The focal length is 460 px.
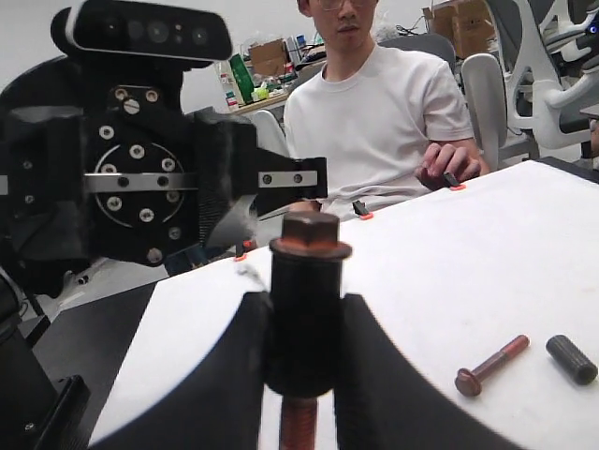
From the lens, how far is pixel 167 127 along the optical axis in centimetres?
19.4

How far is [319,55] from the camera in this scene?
2219mm

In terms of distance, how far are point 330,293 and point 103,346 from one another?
1.780ft

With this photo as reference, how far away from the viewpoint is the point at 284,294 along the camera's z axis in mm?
108

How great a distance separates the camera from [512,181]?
634 mm

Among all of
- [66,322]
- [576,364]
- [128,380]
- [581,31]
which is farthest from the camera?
[581,31]

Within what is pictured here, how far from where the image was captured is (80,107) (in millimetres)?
195

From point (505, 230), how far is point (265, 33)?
3.502 meters

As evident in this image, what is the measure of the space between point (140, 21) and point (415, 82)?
2.458ft

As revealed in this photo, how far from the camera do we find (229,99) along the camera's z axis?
2.849 meters

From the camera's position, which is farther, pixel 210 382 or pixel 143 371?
pixel 143 371

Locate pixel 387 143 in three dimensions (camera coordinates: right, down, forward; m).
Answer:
(0.163, -0.122, 0.907)

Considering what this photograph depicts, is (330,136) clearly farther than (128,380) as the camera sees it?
Yes

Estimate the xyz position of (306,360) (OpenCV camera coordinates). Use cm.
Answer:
(0.0, 3.6, 10.7)

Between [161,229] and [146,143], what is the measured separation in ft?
0.119

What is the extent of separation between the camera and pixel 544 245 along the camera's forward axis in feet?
1.535

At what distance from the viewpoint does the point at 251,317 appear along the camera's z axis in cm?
10.3

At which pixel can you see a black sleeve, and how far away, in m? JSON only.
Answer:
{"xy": [301, 298], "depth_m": 0.106}
